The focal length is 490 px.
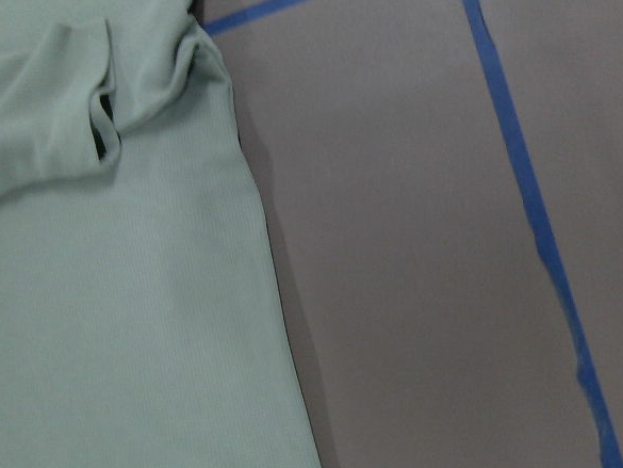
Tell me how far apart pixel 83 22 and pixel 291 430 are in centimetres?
29.9

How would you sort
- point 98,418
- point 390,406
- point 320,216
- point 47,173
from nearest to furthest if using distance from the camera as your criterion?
point 390,406
point 320,216
point 98,418
point 47,173

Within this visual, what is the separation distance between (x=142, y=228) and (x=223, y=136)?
0.077 metres

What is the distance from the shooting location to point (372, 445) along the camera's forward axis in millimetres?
266

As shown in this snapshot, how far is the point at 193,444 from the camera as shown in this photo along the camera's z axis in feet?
0.952

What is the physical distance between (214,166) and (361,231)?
0.100m

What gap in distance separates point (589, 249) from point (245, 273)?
0.187 m

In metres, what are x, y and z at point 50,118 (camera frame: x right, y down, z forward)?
(-0.174, -0.077, 0.332)

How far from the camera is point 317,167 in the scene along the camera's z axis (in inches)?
11.38

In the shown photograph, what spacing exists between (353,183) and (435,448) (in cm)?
15.0

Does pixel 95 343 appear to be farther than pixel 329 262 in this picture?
Yes

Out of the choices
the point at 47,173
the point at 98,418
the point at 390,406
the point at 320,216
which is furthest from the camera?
the point at 47,173

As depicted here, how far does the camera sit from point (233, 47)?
0.311 meters

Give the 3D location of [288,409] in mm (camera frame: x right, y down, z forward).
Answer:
(-13, 99, 277)

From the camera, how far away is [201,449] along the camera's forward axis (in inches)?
11.37

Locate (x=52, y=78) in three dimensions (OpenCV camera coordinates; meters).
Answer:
(-0.175, -0.105, 0.336)

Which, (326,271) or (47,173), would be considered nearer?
(326,271)

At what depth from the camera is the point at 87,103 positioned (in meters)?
0.324

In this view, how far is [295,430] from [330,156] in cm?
15.7

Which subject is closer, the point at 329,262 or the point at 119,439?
the point at 329,262

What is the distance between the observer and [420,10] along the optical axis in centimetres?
28.2

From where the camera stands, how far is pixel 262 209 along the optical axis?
29.4 centimetres

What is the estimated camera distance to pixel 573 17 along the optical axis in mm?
260
